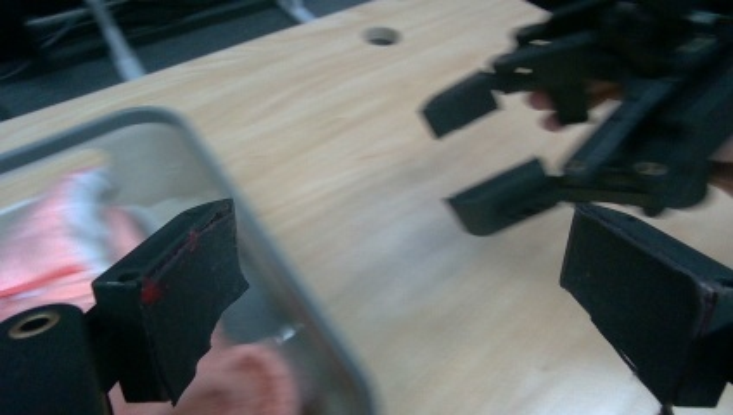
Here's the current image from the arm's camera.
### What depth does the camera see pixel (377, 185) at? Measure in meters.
It's 0.338 m away.

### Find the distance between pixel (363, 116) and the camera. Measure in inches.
15.6 in, roughly.

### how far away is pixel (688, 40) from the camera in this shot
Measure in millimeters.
About 138 mm from the camera.

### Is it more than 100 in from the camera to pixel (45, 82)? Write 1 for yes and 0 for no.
0

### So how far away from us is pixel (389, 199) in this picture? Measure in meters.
It's 0.330 m away.

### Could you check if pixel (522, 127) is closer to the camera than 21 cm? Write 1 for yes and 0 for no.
0

